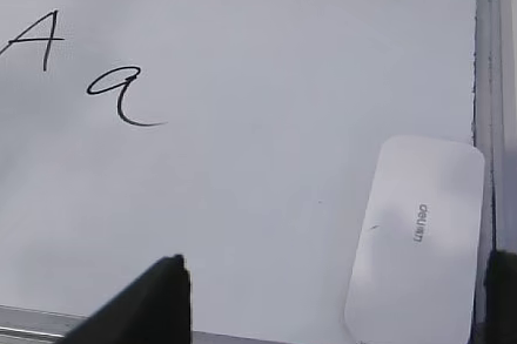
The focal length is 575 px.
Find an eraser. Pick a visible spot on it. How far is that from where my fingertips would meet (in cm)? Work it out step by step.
Where the fingertips would meet: at (334, 290), depth ≈ 12.1 cm
Eraser: at (419, 246), depth ≈ 30.5 cm
Ahead = object depth − fingertip depth = 30.5 − 12.1 = 18.4 cm
Right of the fingertips ≈ 4.4 cm
Down from the fingertips ≈ 1.6 cm
Distance = √(ahead² + right² + down²) = √(18.4² + 4.4² + 1.6²) = 19.0 cm
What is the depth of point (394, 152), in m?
0.348
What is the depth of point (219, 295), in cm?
32.6
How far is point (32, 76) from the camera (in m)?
0.439
